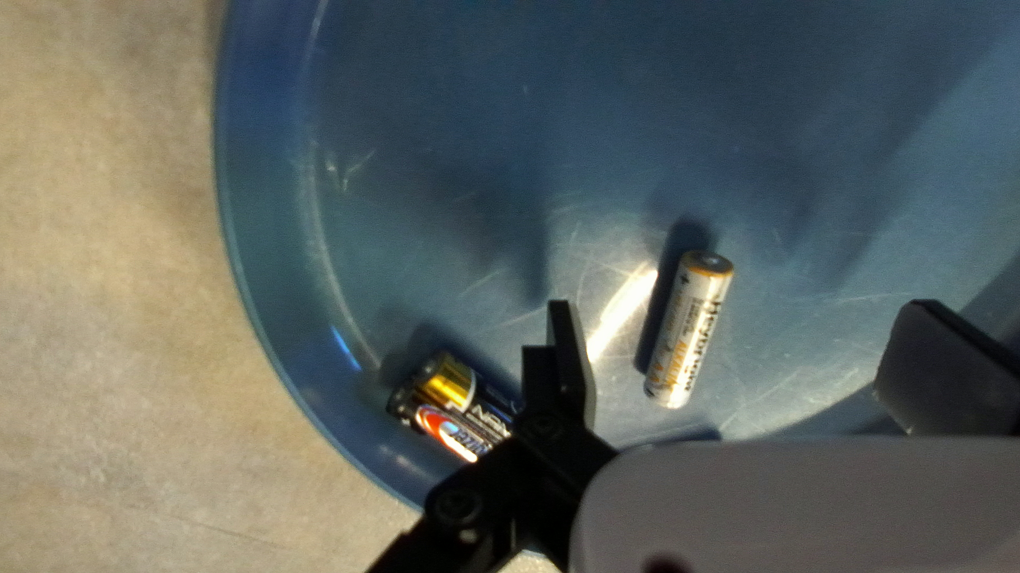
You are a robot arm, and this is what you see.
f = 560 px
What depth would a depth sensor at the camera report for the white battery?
161 millimetres
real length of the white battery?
50 millimetres
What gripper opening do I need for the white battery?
14 millimetres
